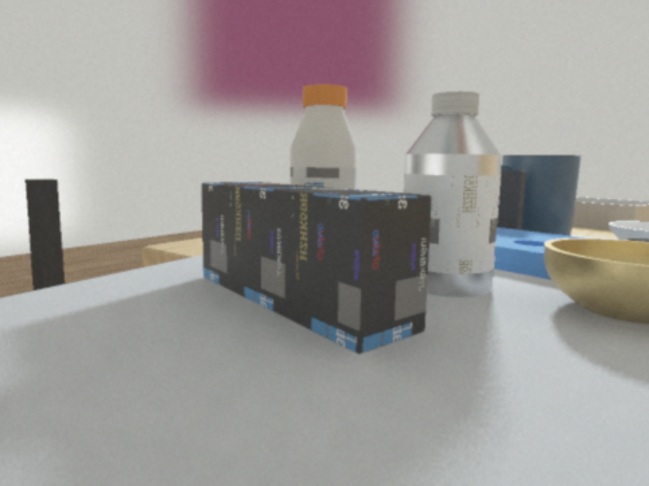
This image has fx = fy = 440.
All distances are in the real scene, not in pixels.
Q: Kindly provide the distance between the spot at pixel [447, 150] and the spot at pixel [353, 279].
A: 12 cm.
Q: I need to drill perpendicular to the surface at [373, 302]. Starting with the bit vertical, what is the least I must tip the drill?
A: 90 degrees.
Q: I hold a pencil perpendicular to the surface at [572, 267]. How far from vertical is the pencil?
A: 85 degrees.
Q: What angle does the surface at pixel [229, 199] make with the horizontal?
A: 90 degrees.
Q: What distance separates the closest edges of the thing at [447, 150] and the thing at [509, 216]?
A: 17 cm.
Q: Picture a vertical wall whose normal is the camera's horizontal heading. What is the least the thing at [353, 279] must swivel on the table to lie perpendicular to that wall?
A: 39 degrees.
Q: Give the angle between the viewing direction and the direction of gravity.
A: 80 degrees.
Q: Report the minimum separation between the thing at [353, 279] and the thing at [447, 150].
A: 5 cm.
